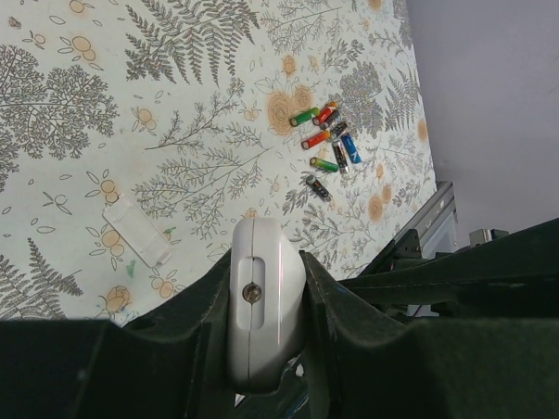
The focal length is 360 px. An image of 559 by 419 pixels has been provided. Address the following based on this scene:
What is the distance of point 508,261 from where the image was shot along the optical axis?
120 mm

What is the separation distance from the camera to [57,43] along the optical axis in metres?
0.230

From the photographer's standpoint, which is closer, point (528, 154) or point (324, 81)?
point (324, 81)

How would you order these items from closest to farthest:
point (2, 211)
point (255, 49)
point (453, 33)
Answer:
point (2, 211) < point (255, 49) < point (453, 33)

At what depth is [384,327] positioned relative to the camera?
7.2 centimetres

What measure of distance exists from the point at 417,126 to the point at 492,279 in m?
0.560

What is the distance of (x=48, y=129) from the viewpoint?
226 mm

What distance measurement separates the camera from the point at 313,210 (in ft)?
1.379

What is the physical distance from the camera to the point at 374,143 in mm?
520

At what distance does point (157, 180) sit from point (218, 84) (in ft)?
0.345

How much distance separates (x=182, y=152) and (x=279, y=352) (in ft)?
0.769

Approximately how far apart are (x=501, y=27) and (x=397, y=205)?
326 mm

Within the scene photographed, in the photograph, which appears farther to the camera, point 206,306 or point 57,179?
point 57,179

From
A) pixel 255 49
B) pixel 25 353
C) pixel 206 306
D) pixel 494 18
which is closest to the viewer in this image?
pixel 25 353

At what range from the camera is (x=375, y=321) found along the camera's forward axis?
7.6 cm

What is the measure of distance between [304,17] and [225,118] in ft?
0.569

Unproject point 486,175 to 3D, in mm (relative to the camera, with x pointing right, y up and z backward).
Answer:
(389, 64, -684)

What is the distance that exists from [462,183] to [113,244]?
26.37 inches

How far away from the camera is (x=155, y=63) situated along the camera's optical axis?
10.95 inches

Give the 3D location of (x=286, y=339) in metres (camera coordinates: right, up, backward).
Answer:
(0.002, -0.033, -0.093)

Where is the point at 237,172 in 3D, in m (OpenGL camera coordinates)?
(-0.039, 0.034, -0.338)

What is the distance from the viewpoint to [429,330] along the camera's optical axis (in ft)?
0.111
